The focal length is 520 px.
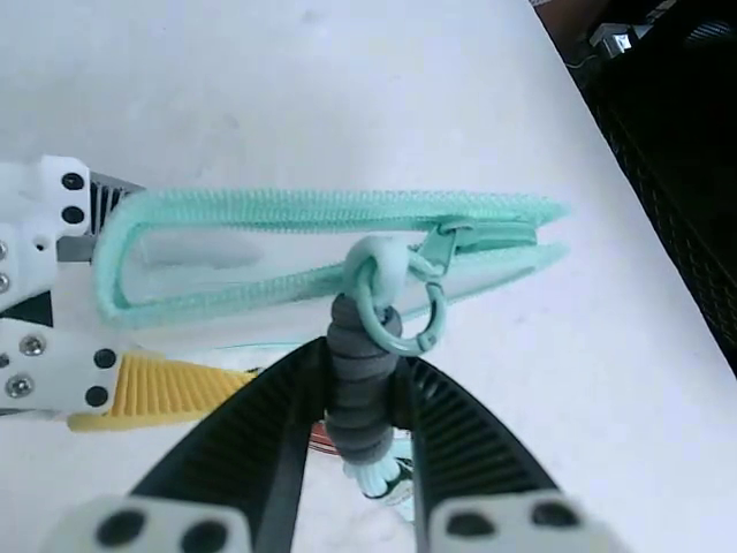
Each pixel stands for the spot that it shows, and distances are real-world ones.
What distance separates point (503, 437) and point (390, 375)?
3.9 cm

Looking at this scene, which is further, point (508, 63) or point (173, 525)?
point (508, 63)

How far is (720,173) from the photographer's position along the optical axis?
0.533 m

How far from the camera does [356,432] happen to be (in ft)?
0.439

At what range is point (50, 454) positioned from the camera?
26.6 cm

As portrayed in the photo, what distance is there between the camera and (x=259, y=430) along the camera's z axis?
10.0 cm

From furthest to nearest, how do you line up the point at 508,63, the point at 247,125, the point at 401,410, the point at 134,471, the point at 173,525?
1. the point at 508,63
2. the point at 247,125
3. the point at 134,471
4. the point at 401,410
5. the point at 173,525

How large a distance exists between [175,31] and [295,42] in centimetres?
8.1

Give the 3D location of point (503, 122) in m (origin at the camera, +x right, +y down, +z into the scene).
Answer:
(0.101, -0.125, 0.422)

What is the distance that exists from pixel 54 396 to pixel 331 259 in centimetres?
20.1

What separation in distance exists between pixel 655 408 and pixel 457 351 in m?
0.173

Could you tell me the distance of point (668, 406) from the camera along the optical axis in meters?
0.408

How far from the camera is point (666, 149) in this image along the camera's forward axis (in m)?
0.579

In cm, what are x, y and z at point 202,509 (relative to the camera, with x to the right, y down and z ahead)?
(-2.6, 3.4, 7.7)

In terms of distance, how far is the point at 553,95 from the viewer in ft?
1.465

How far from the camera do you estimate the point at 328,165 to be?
1.186ft

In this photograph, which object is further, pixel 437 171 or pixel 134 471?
pixel 437 171

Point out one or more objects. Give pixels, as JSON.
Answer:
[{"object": "slider", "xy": [445, 242]}]
